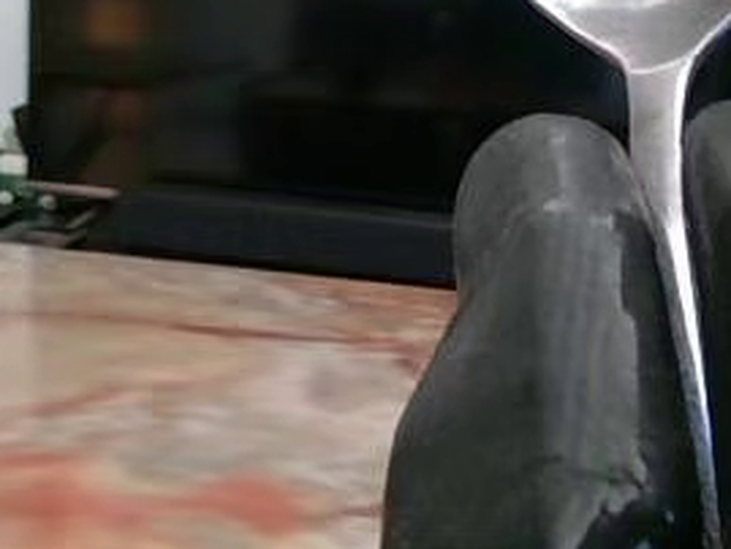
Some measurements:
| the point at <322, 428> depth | 57.2 cm |
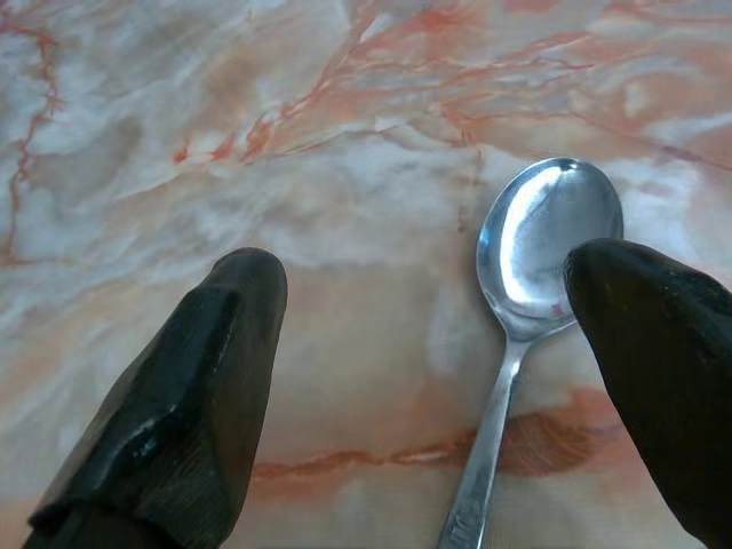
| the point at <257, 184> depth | 20.7 cm |
